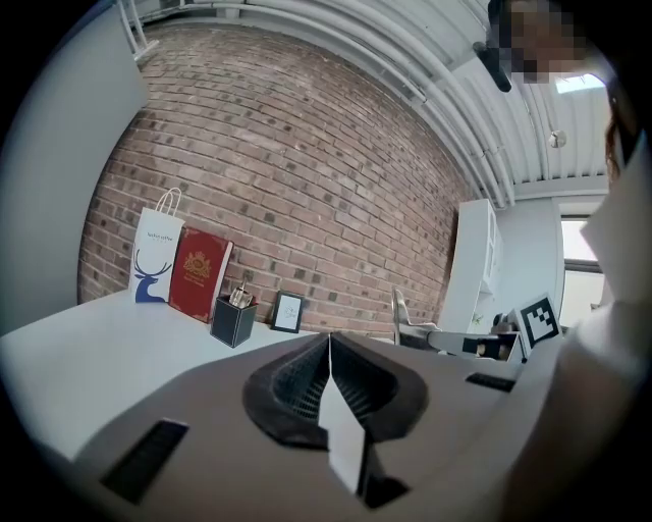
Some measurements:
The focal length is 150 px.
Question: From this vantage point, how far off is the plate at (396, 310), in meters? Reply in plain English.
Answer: Along the camera's viewing axis, the plate at (396, 310) is 0.243 meters out.

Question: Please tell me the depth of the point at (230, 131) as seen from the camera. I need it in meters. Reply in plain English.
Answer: The point at (230, 131) has a depth from the camera of 0.454 meters.

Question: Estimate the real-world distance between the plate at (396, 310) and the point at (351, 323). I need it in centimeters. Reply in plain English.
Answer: Taking depth into account, the plate at (396, 310) and the point at (351, 323) are 53.0 centimeters apart.

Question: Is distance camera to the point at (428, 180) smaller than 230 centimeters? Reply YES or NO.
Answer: YES

